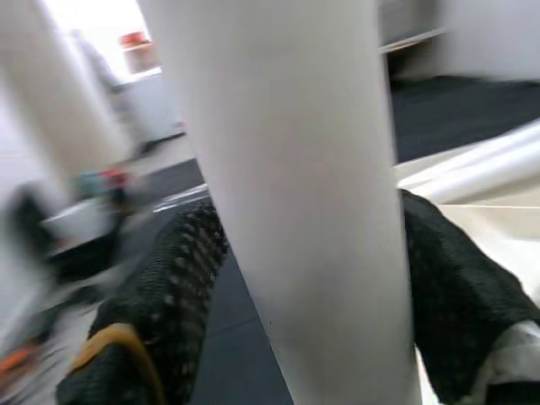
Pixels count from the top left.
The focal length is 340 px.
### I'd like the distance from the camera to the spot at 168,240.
roughly 7.3 cm

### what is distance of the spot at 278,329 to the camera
roughly 7.1 cm

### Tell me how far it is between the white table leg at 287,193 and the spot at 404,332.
roughly 3.9 cm

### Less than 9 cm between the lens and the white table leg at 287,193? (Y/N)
Y

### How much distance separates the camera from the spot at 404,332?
roughly 6.9 cm

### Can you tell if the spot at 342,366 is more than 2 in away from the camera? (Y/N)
Y

